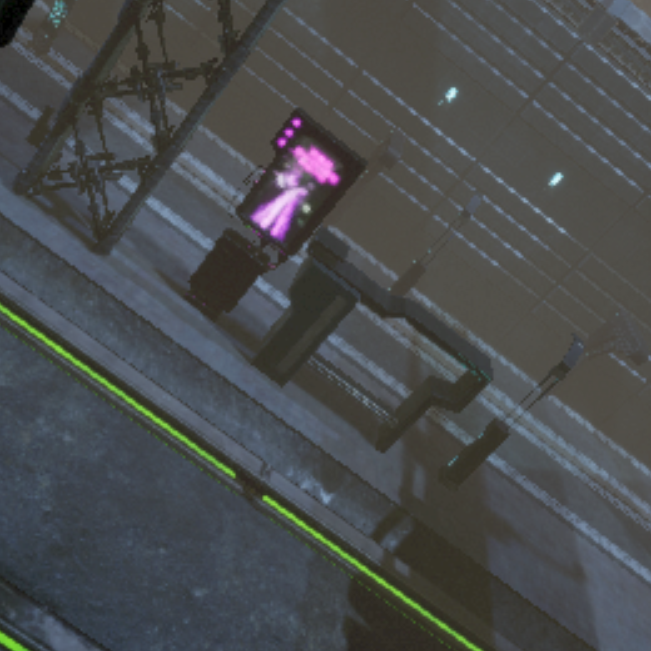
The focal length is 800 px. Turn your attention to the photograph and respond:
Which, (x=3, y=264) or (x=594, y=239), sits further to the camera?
(x=594, y=239)

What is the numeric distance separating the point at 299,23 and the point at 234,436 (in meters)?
17.7

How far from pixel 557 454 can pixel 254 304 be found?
1401 centimetres

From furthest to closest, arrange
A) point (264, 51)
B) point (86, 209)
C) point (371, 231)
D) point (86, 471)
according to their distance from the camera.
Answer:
point (371, 231) → point (264, 51) → point (86, 209) → point (86, 471)

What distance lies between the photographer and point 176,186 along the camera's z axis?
26.8m

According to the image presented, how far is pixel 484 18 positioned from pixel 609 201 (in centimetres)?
892

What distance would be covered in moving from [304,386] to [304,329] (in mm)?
2263

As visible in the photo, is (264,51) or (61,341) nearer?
(61,341)

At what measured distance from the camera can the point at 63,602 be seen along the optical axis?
572 inches

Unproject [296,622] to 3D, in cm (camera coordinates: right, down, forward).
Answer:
(-61, 618, 1778)

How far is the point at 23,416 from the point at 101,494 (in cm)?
229

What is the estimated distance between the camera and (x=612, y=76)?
29657 mm

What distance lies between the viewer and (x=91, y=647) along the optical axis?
13.4 m

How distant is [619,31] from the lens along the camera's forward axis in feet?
96.4

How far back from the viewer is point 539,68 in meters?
29.9

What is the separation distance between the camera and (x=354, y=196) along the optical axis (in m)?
32.8

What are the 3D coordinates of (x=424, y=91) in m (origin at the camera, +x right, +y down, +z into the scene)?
(3.93, -9.43, 31.03)

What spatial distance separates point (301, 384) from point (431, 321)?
4097 millimetres

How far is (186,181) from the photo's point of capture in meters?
27.6

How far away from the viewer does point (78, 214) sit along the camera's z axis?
71.0ft

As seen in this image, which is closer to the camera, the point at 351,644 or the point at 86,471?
the point at 86,471

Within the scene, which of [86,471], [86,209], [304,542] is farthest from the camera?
[86,209]

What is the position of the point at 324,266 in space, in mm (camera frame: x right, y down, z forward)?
(-35, -1621, 20569)
